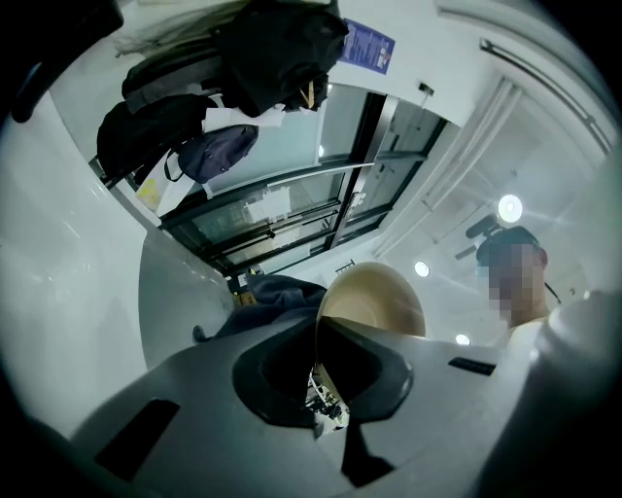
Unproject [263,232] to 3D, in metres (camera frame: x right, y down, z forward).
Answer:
(-0.760, -0.203, 2.132)

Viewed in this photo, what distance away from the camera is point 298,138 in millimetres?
1243

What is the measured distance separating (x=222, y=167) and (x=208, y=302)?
1.831m

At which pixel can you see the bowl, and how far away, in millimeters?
(380, 302), 136 millimeters

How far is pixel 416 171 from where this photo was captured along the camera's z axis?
108.43 inches

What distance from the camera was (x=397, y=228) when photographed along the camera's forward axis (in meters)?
4.182

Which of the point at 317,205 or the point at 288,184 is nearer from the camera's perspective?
the point at 288,184

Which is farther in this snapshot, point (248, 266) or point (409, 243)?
point (409, 243)

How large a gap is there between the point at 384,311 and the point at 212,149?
72.4 centimetres

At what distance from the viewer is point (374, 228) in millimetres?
4580

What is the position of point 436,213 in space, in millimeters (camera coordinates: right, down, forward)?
(3190, -860, 3133)

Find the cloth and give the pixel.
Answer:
(272, 302)

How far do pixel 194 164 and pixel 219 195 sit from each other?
3.252ft

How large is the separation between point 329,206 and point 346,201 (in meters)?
0.341

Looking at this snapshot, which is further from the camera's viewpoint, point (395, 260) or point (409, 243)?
point (395, 260)

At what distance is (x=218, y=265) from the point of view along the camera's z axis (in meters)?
2.186

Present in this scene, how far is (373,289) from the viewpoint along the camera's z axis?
0.443ft

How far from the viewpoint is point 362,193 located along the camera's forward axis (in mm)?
2363

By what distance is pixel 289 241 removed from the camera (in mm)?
2730
